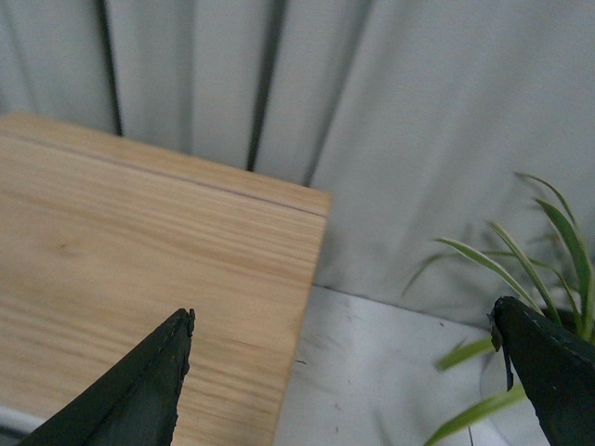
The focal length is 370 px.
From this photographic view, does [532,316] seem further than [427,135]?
No

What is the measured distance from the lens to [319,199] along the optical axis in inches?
14.54

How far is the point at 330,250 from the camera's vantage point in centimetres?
49.6

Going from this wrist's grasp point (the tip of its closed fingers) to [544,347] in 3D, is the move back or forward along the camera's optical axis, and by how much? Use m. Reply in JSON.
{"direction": "back", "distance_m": 0.019}

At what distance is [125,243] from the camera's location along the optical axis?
269 millimetres

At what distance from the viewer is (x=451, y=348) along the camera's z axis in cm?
50.9

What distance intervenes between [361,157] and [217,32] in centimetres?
18.4

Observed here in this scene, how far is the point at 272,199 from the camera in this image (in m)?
0.35

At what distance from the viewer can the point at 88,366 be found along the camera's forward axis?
193 millimetres

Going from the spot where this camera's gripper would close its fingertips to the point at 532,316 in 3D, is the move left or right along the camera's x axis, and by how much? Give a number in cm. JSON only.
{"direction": "right", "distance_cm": 4.8}

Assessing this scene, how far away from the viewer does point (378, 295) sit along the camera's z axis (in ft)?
1.76

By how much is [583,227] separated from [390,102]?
0.854 ft

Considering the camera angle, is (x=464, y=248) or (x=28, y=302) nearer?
(x=28, y=302)

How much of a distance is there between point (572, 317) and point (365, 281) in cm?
24.1

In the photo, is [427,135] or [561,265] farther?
[561,265]

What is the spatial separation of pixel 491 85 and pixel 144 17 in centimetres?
32.2

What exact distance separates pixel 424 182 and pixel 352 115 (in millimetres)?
111

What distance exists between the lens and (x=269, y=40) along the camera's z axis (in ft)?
1.10

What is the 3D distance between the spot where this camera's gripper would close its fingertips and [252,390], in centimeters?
12.4

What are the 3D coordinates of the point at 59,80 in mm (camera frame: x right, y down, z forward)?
(-257, -159, 394)

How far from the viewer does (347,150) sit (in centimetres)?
39.1

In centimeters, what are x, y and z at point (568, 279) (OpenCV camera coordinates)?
(31.8, 6.1, 43.0)

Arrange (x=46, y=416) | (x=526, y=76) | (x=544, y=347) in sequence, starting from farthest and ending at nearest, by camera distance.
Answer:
(x=526, y=76)
(x=46, y=416)
(x=544, y=347)

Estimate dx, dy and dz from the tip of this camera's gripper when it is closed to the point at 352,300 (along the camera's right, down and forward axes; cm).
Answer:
(7.3, 8.5, 44.6)

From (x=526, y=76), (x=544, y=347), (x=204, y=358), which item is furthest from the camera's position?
(x=526, y=76)

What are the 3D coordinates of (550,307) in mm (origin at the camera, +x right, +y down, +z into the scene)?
(281, 88, 406)

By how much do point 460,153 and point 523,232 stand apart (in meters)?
0.13
